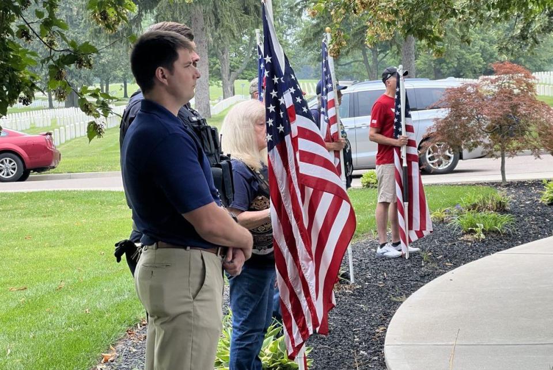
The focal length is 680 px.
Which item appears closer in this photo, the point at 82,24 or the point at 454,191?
the point at 454,191

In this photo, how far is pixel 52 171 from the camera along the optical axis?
67.2 ft

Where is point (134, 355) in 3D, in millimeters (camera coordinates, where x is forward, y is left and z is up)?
(5023, 1049, -1260)

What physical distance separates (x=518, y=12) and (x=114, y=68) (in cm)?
5410

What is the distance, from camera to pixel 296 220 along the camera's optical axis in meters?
3.77

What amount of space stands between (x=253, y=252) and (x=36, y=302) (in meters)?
3.48

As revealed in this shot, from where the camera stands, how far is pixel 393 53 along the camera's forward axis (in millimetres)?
35875

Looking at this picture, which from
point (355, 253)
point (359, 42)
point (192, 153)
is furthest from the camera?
point (359, 42)

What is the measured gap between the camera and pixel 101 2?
3.57 m

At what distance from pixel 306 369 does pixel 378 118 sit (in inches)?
162

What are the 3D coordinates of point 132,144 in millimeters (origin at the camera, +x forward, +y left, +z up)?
(2748, 581, 165)

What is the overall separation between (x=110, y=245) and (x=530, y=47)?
48.2 feet

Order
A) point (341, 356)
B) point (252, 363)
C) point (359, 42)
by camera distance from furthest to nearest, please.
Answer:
point (359, 42)
point (341, 356)
point (252, 363)

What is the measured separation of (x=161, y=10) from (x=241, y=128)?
2491 centimetres

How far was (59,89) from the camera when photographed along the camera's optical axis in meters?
3.56

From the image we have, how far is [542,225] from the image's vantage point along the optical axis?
8.88m

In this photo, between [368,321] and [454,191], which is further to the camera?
[454,191]

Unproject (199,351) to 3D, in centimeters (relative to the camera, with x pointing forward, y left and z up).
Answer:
(282, 32, -69)

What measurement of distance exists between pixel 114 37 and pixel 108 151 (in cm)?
532

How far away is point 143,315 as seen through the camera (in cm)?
586

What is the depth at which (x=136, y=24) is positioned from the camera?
98.7 feet

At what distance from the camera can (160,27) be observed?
3.66m

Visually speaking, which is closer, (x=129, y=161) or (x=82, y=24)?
(x=129, y=161)
